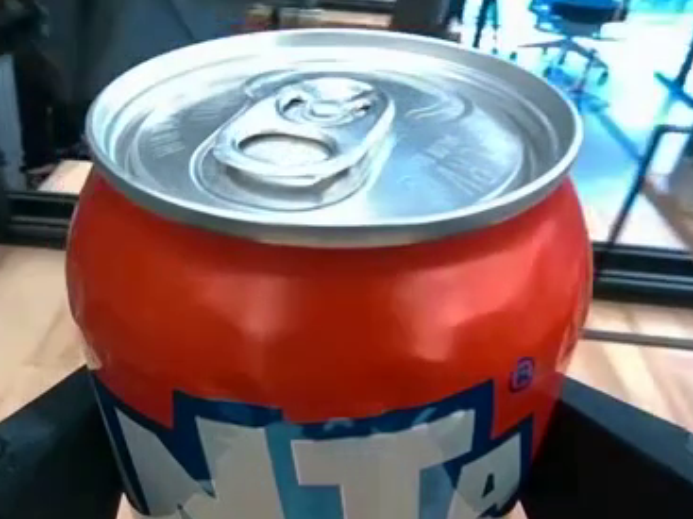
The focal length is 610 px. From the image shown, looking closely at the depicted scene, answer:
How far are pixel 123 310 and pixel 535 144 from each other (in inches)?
1.94

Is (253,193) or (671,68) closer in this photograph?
(253,193)

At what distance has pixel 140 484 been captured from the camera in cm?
7.5

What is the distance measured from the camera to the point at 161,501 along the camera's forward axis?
0.07m

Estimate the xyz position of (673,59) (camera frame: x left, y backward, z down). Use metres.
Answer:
(-1.997, -4.076, -1.231)

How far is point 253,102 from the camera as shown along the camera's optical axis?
3.02 inches

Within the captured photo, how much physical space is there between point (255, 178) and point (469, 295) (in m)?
0.03

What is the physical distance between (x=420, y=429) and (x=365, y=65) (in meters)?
0.05

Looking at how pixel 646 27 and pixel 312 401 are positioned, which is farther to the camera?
pixel 646 27

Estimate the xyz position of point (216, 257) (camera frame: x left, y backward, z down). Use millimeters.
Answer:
(13, -59, 0)

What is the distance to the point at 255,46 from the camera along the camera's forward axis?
8.9 cm

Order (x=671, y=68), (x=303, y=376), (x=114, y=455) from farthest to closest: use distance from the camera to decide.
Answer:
(x=671, y=68) → (x=114, y=455) → (x=303, y=376)

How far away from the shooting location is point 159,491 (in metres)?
0.07

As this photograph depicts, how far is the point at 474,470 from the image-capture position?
0.236ft

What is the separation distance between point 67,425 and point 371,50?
6.6 centimetres

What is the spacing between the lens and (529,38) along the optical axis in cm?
410.6

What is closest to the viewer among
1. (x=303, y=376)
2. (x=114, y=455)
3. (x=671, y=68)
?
(x=303, y=376)

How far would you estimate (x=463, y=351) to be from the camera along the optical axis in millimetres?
64

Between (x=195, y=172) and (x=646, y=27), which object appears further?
(x=646, y=27)

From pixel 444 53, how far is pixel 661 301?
1.854 ft

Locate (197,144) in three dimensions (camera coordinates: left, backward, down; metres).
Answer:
(0.017, -0.069, -0.013)

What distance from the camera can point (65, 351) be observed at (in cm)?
43.3
